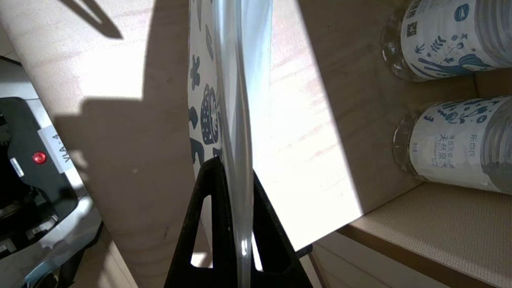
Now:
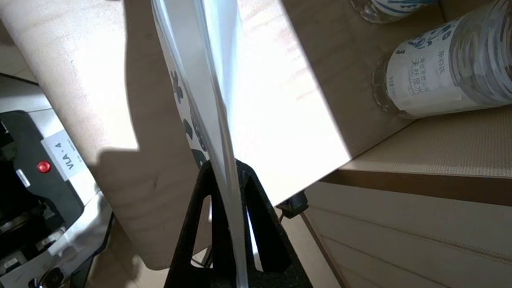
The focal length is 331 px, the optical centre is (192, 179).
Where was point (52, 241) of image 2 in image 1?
[43, 231]
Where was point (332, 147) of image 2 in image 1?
[345, 202]
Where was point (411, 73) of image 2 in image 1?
[437, 145]
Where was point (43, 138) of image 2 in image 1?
[40, 128]
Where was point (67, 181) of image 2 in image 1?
[63, 173]
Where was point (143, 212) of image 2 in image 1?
[150, 260]
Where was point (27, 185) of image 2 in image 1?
[21, 174]
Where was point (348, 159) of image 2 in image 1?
[360, 215]
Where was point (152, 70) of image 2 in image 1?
[173, 117]
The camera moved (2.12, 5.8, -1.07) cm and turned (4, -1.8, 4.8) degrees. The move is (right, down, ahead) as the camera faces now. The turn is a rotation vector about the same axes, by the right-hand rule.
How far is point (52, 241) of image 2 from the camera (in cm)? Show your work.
Same point in image 1: (43, 231)
Lens distortion: small
With the camera's turn undone = (43, 231) rotated by (-4, 1.8, -4.8) degrees = (59, 266)
Shift in y = 266 - 241 = 25 px
Pixels from centre = 266 - 179 = 87 px
Depth = (focal length × move down - pixels from centre × move ahead) / shift = (331 × 5.8 - 87 × (-1.07)) / 25 = (1919.8 - (-93.09)) / 25 = 2012.89 / 25 = 80.5 cm
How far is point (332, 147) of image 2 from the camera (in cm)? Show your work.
Same point in image 1: (345, 202)
Lens distortion: small
With the camera's turn undone = (345, 202) rotated by (-4, 1.8, -4.8) degrees = (361, 212)
Shift in y = 212 - 147 = 65 px
Pixels from centre = 212 - 179 = 33 px
Depth = (focal length × move down - pixels from centre × move ahead) / shift = (331 × 5.8 - 33 × (-1.07)) / 65 = (1919.8 - (-35.31)) / 65 = 1955.11 / 65 = 30.1 cm
